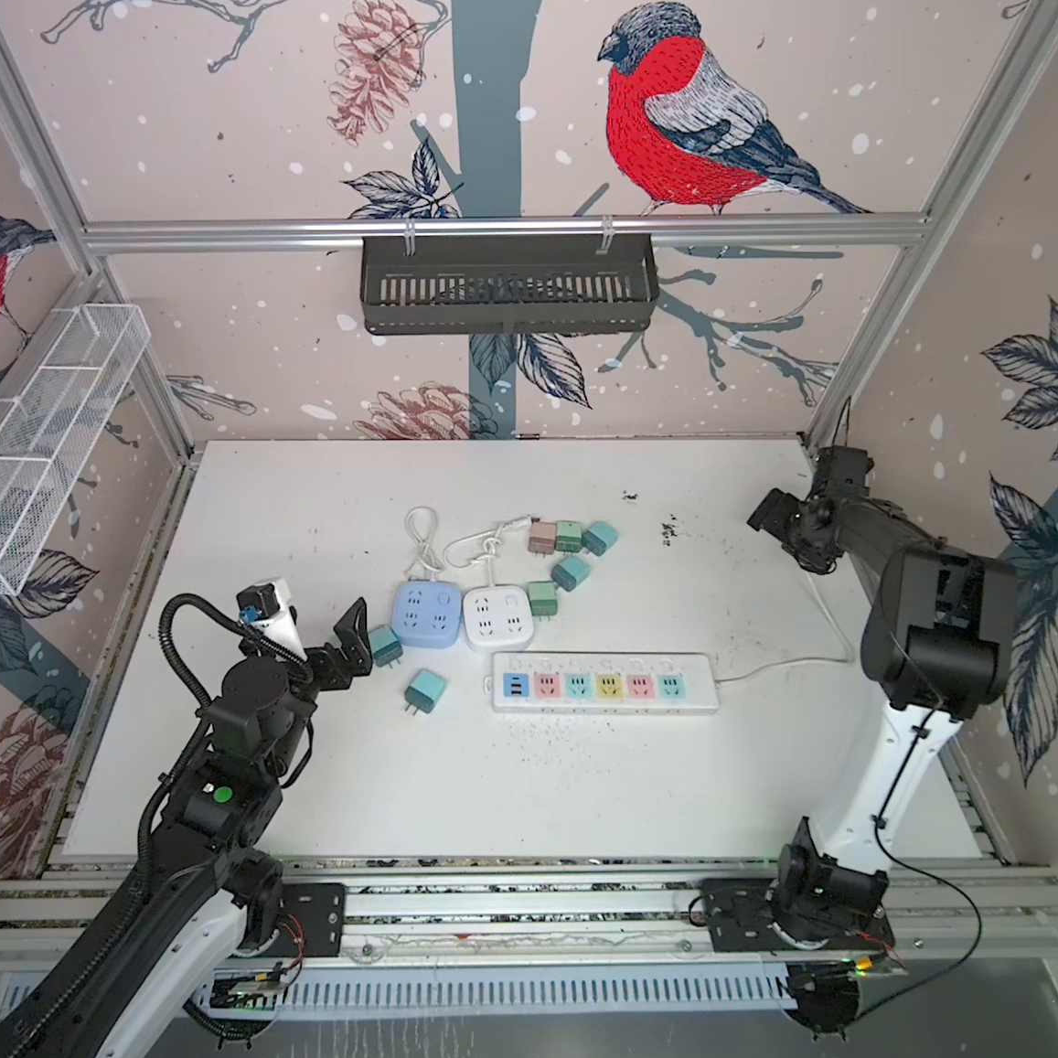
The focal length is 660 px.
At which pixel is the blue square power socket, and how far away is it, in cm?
(427, 614), 97.0 cm
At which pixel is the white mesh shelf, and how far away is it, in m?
(33, 447), 0.804 m
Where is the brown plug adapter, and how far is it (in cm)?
(542, 535), 107.3 cm
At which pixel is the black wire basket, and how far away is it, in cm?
(408, 285), 95.4 cm
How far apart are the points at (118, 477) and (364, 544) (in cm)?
41.8
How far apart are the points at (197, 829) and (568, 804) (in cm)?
46.5
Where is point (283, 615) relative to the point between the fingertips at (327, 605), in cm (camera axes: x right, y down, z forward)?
-2.3, -0.7, -10.9
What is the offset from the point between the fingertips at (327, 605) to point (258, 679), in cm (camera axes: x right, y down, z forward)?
-2.2, 3.5, -19.7
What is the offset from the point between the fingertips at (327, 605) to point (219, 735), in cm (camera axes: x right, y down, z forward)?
-5.3, 8.1, -20.7
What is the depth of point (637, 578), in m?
1.04
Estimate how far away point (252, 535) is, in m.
1.11
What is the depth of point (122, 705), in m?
0.93
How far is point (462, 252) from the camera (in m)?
0.95
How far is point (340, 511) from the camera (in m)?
1.13
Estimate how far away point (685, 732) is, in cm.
88.7
